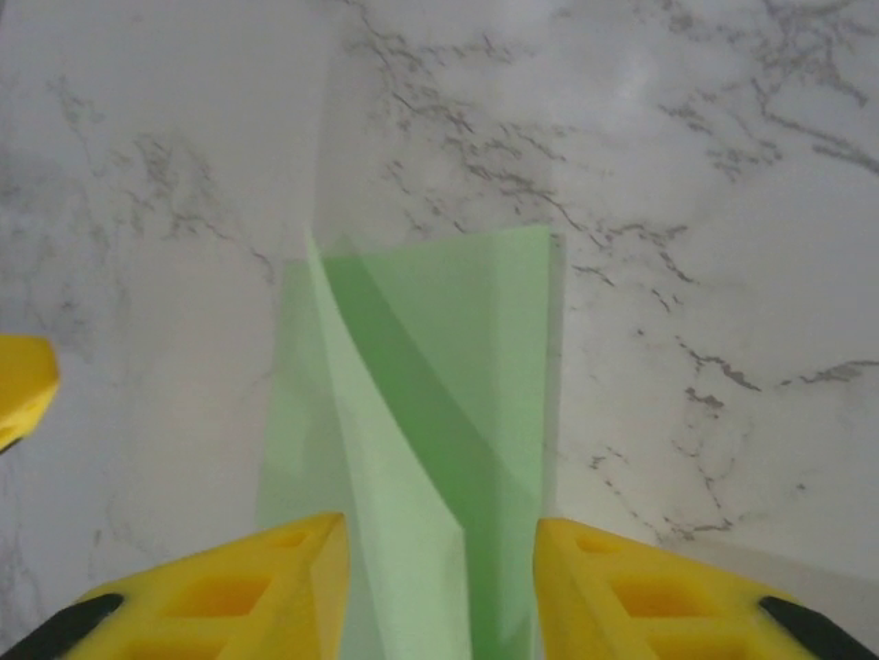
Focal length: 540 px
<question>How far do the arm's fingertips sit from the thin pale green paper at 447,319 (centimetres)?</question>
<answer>6.0</answer>
